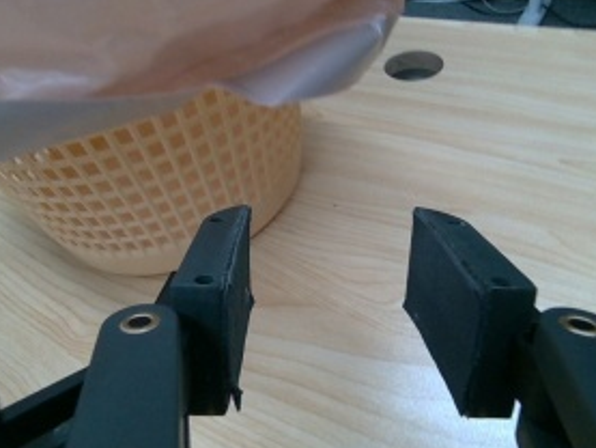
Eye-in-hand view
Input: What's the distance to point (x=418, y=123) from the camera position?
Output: 34.5 centimeters
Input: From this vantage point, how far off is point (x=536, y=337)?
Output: 6.9 centimeters
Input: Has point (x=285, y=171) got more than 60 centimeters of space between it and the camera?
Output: nope
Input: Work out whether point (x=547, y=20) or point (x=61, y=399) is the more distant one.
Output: point (x=547, y=20)
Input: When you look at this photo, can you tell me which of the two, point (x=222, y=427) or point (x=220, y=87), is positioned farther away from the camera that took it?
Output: point (x=222, y=427)
